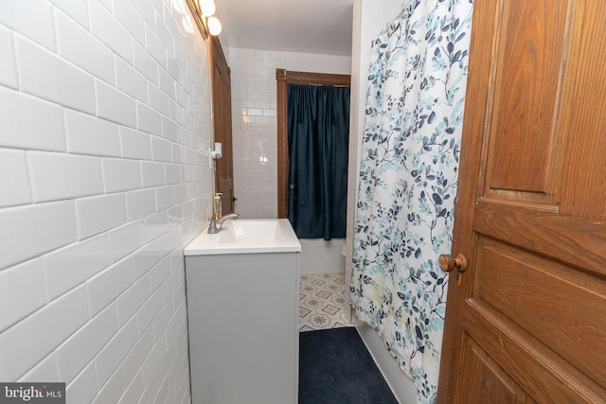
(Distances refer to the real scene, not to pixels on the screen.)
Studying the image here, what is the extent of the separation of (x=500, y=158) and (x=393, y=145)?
788 millimetres

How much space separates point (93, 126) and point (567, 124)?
2.98 ft

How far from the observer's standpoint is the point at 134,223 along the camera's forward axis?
25.9 inches

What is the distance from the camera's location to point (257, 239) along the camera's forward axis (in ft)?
5.21

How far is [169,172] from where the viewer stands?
2.95 feet

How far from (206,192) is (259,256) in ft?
1.96

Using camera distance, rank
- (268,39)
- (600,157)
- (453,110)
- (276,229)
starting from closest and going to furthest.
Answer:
(600,157), (453,110), (276,229), (268,39)

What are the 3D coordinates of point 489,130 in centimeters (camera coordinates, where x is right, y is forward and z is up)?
(46, 61, 18)

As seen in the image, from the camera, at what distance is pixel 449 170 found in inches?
36.3

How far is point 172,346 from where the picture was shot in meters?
0.95

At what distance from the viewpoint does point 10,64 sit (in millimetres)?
342

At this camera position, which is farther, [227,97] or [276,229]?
[227,97]

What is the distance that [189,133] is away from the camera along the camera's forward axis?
1.13m

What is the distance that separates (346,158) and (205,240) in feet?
6.39

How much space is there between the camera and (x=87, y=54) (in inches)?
19.3

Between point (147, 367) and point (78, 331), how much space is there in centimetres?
38

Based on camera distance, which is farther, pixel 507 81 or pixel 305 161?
pixel 305 161

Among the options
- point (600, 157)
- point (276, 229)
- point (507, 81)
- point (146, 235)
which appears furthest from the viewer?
point (276, 229)

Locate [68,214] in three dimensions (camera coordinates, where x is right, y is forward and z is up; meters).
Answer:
(-0.42, 0.44, -0.02)

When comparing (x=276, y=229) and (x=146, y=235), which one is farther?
(x=276, y=229)

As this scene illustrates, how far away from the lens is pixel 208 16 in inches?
53.4

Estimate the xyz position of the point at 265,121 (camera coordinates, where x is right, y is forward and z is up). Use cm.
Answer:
(-40, 260, 86)

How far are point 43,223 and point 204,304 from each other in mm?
852
